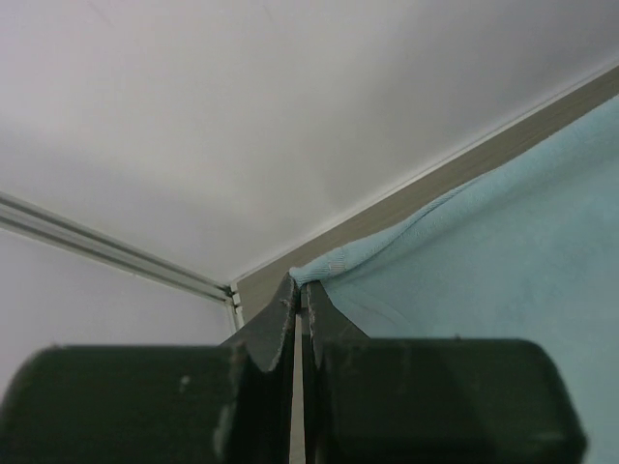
Operator: I'd like the distance from the camera to pixel column 445, row 181. Use inches.
Robot: 25.2
Operator: Estimate, in the real 3D scene, the distance from pixel column 215, row 195 to pixel column 273, row 351. Use inches.
Robot: 20.3
Operator: From the camera's point of view, which is nearer: pixel column 302, row 237 or pixel column 215, row 195?
Robot: pixel column 215, row 195
